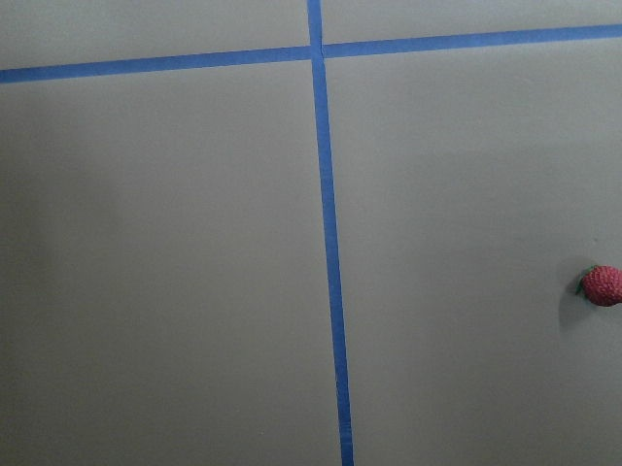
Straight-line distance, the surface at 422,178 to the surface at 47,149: 28.3 cm.
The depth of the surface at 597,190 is 34.8 cm.
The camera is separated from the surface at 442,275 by 35.2 cm.
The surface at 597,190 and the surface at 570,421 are 18.7 cm apart.
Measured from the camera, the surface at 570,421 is 36.5 cm away.
